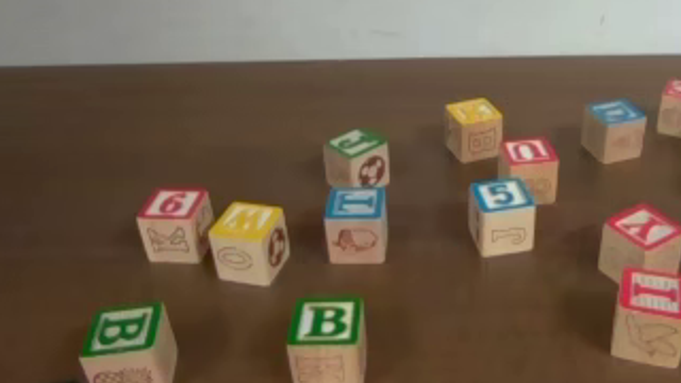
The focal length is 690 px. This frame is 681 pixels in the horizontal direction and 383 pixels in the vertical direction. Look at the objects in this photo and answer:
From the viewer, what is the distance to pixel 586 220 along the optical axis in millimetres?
394

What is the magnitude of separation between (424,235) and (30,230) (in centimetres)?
23.6

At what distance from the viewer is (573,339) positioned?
0.318 m

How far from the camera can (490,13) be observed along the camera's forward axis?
583 millimetres

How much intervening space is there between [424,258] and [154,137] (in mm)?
247

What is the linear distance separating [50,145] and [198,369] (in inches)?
10.80

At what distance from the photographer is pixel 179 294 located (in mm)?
378

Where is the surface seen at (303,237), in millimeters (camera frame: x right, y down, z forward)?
(-20, 26, 410)

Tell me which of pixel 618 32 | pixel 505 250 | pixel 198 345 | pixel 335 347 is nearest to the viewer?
pixel 335 347

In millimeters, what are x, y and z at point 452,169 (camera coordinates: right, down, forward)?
(75, -15, 456)

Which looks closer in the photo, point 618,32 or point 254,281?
point 254,281

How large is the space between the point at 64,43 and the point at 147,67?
7.6cm

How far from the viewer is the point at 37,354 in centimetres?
35.4

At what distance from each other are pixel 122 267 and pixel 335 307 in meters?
0.150

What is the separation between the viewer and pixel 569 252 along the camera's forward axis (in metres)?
0.372

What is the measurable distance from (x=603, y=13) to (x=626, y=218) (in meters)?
0.292

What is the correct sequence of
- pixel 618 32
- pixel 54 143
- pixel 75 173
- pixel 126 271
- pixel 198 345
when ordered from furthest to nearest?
1. pixel 618 32
2. pixel 54 143
3. pixel 75 173
4. pixel 126 271
5. pixel 198 345

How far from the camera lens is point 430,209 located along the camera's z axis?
419mm

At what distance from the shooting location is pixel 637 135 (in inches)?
17.01

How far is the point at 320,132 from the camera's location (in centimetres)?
51.4

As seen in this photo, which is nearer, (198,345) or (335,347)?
(335,347)

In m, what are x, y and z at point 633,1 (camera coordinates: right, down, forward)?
(0.250, -0.163, 0.559)

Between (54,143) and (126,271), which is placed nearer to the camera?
(126,271)
